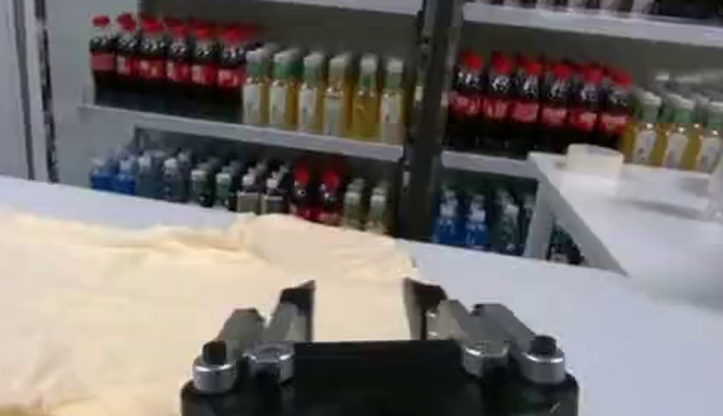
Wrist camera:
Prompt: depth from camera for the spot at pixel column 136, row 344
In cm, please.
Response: 33.3 cm

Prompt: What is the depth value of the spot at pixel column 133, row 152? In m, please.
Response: 1.503 m

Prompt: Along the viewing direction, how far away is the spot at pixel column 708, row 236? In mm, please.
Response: 687 mm

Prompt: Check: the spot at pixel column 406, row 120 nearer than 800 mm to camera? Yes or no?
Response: no

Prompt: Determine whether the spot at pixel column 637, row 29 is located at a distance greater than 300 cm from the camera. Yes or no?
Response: no

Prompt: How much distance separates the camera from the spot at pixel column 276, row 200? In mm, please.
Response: 1342 mm

